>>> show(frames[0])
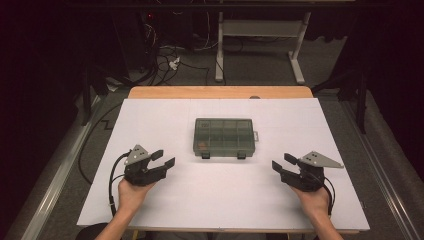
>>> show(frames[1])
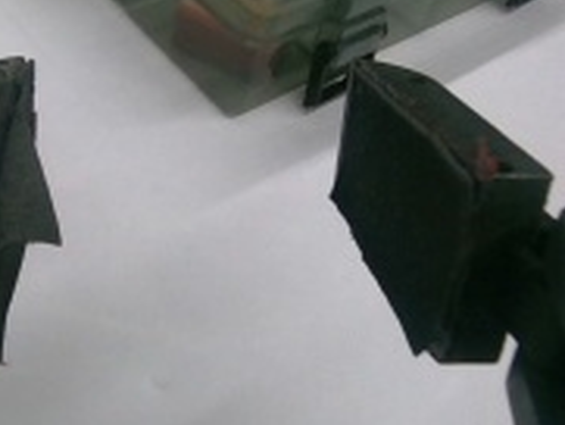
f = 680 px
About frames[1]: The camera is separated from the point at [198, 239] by 18.6 centimetres.
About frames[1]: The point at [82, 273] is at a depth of 17.0 centimetres.
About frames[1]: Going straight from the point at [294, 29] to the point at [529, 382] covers 13.4 centimetres.
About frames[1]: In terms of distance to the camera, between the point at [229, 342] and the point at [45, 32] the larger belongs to the point at [45, 32].
